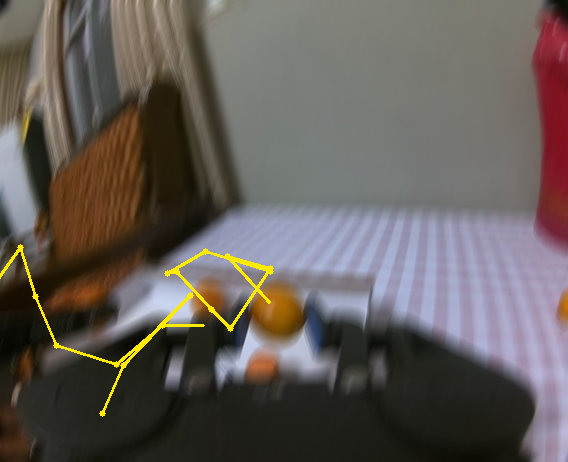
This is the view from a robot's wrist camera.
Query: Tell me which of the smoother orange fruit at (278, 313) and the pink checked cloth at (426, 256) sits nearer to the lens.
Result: the smoother orange fruit
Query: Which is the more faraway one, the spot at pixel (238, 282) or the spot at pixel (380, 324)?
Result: the spot at pixel (238, 282)
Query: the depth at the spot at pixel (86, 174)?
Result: 0.813 m
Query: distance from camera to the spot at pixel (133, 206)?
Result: 0.580 m
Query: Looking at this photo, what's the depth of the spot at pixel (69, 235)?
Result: 1.042 m
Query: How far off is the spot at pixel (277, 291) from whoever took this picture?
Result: 0.139 m
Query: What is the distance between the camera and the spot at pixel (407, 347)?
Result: 0.068 m
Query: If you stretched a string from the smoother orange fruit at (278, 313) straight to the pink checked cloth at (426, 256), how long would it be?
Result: 0.275 m
